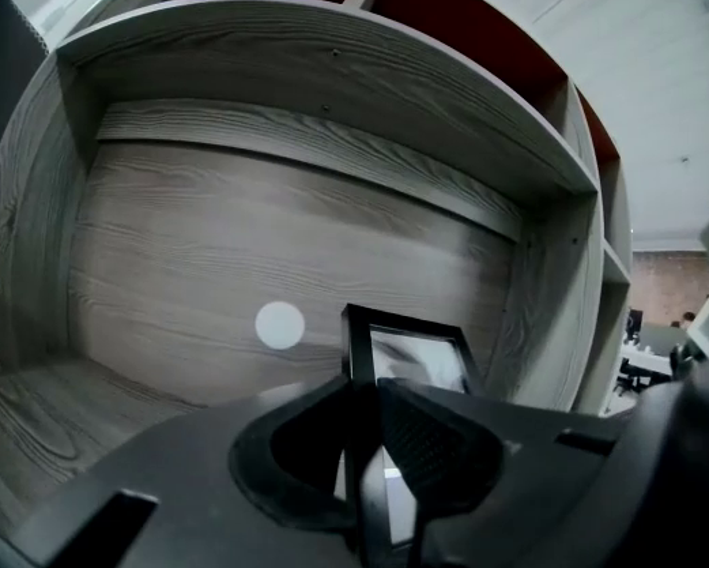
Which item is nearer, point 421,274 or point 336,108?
point 336,108

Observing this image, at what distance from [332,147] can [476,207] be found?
189mm

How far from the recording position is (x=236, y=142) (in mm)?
166

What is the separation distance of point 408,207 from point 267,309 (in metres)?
0.191

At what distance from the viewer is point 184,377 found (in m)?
0.180

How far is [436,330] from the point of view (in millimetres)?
144

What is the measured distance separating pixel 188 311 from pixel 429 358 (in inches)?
9.01

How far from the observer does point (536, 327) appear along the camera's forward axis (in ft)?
0.684

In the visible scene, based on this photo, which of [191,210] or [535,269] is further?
[535,269]

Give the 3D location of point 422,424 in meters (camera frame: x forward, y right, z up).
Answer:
(0.070, 0.026, -0.055)

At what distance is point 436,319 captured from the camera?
242 mm

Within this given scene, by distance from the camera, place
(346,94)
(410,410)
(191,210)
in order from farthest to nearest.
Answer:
(191,210) → (346,94) → (410,410)

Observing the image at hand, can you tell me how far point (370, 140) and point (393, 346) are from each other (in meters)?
0.201

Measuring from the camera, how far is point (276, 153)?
0.580 ft

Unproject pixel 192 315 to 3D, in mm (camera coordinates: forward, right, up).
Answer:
(181, -167, -33)

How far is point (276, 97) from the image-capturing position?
15.0 centimetres

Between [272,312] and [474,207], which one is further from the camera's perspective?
[474,207]

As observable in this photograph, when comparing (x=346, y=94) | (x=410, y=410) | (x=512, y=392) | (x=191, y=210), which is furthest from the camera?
(x=512, y=392)

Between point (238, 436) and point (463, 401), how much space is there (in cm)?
7.9

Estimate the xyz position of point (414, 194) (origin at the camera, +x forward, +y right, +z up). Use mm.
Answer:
(211, 66, 100)

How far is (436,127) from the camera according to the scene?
15.7 cm

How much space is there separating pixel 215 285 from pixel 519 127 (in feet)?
1.043

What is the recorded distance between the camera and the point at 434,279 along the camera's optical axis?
23.8 cm
